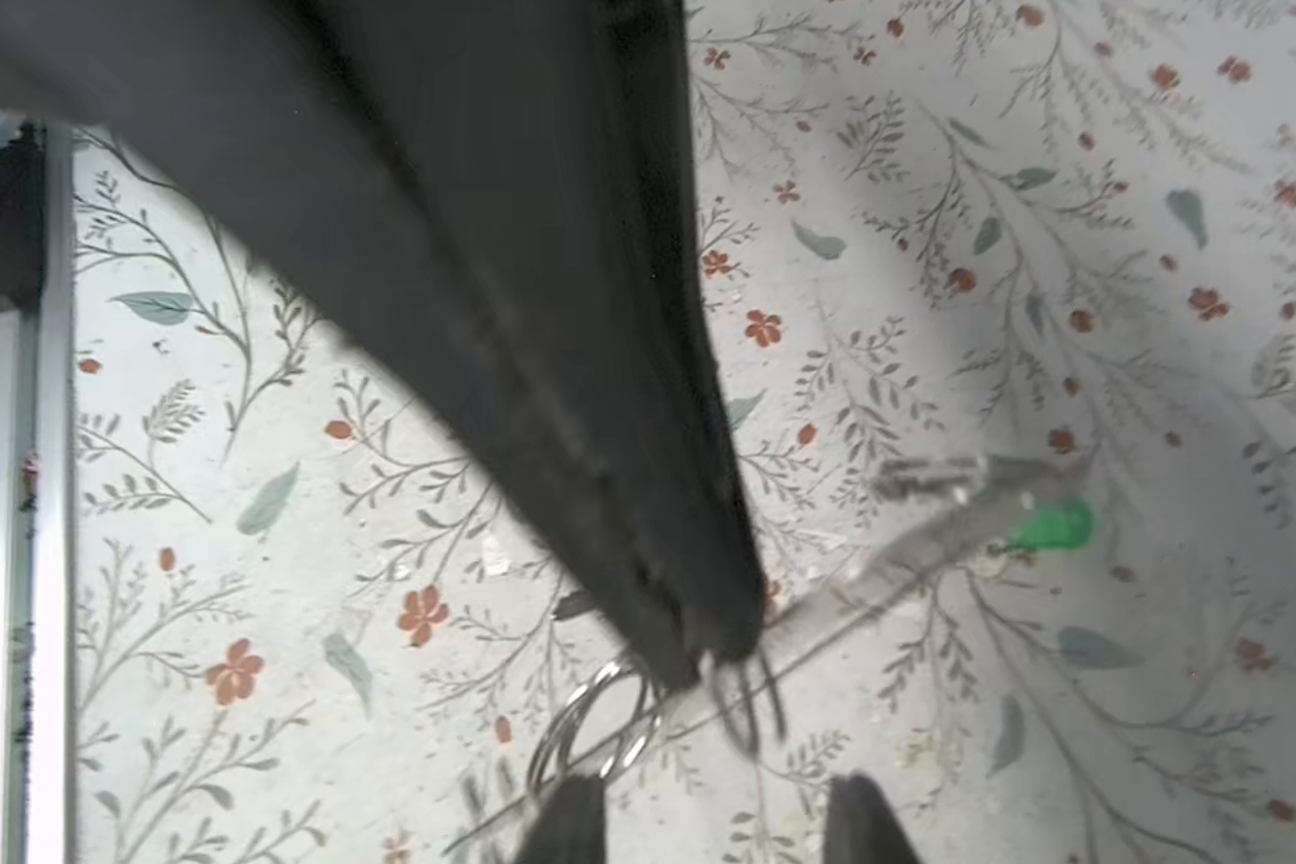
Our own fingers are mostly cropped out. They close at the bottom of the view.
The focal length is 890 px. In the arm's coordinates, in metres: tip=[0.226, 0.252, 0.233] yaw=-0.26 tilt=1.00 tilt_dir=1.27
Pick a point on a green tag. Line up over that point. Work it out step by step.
Green tag: pixel (1057, 530)
Going straight down, the gripper lands at: (657, 860)
Offset right in the image ≈ 0.152 m
Offset up in the image ≈ 0.103 m
Image right, in the arm's axes = (cos(yaw), sin(yaw)) = (cos(-0.26), sin(-0.26)) = (0.966, -0.257)
Image up, in the arm's axes = (-sin(yaw), cos(yaw)) = (0.257, 0.966)
Move = offset right * image right + offset up * image up = 0.152 * (0.966, -0.257) + 0.103 * (0.257, 0.966) = (0.173, 0.060) m
Target = tip + move = (0.226, 0.252) + (0.173, 0.060) = (0.399, 0.312) m
Length of the move = sqrt(0.173^2 + 0.060^2) = 0.183 m
Lined up already (within 0.02 m)? 0.183 >= 0.02, so no
